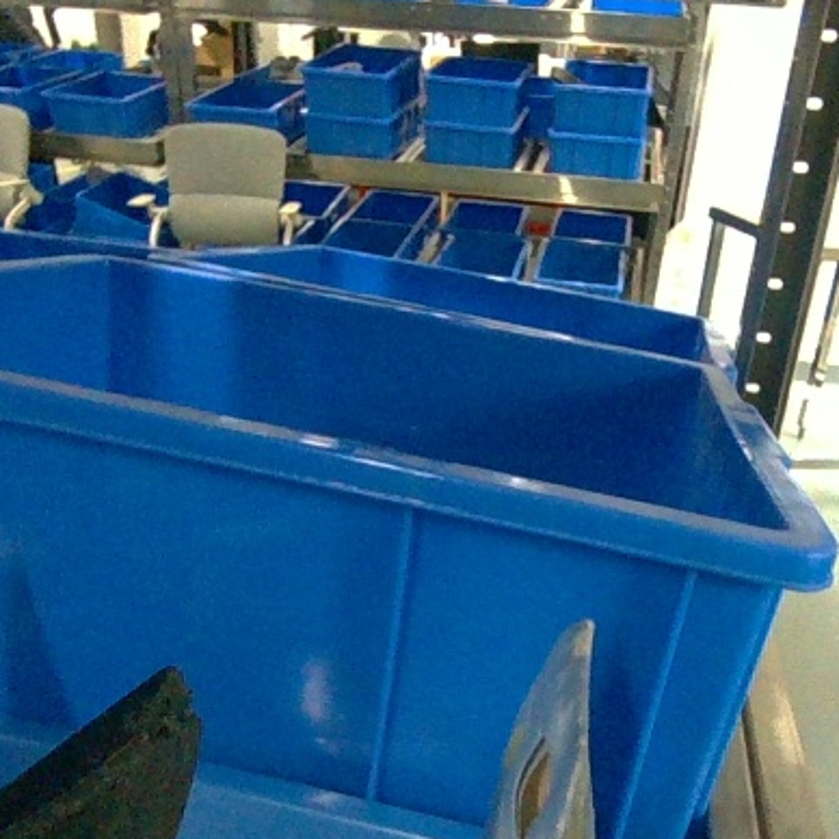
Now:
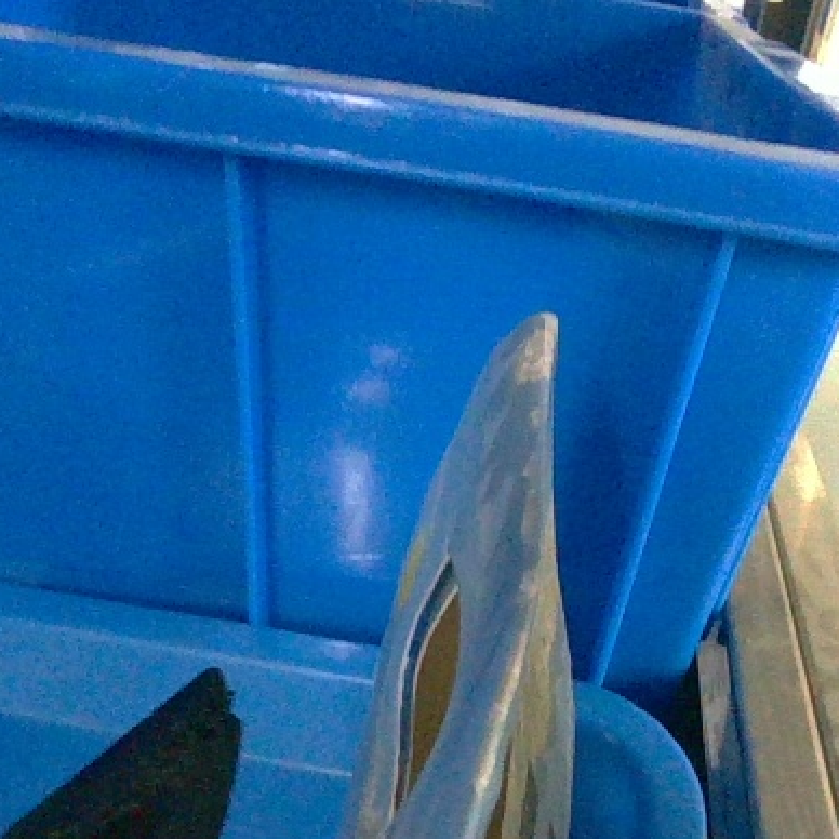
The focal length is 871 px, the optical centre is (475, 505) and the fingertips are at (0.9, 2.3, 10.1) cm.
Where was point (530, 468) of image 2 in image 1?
[581, 697]
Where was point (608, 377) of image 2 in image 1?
[620, 652]
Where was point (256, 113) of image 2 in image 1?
[431, 489]
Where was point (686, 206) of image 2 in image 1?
[666, 553]
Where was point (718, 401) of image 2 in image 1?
[689, 673]
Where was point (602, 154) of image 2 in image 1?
[621, 523]
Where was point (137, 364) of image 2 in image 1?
[319, 621]
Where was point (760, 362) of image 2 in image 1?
[714, 650]
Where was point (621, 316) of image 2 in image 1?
[628, 614]
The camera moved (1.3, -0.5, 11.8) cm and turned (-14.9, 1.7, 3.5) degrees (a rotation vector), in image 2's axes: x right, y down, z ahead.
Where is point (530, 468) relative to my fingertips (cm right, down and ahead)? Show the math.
In image 1: (581, 697)
Lens distortion: small, but the shift is too small to rely on once the turn is undone
Depth by eye ≈ 9.2 cm
Right of the camera = (x − centre x) × depth ÷ focal length = (530 − 475) × 9.2 ÷ 871 = 0.6 cm
Down from the camera = (y − centre y) × depth ÷ focal length = (468 − 505) × 9.2 ÷ 871 = -0.4 cm
From the fingertips = (right, down, depth) − fingertips = (0.6, -0.4, 9.2) − (0.9, 2.3, 10.1) = (-0.3, -2.7, -0.9) cm
Between the fingers? no
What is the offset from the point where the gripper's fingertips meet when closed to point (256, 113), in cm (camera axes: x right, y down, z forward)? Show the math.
In image 1: (431, 489)
Lens distortion: small
Corrected for the turn = (431, 489) rotated by (14.9, -1.7, -3.5) degrees = (395, 260)
Parallax in y = 260 − 113 = 147 px
Pixels from centre = 260 − 505 = -245 px
Depth = (focal length × move down − pixels from centre × move ahead) ÷ parallax = (871 × (-0.5) − (-245) × 11.8) ÷ 147 = (-435.5 − (-2891)) ÷ 147 = 2455.5 ÷ 147 = 16.7 cm
Right of the camera = (x − centre x) × depth ÷ focal length = (256 − 475) × 16.7 ÷ 871 = -4.2 cm
Down from the camera = (y − centre y) × depth ÷ focal length = (113 − 505) × 16.7 ÷ 871 = -7.5 cm
From the fingertips = (right, down, depth) − fingertips = (-4.2, -7.5, 16.7) − (0.9, 2.3, 10.1) = (-5.1, -9.8, 6.6) cm
Between the fingers? no
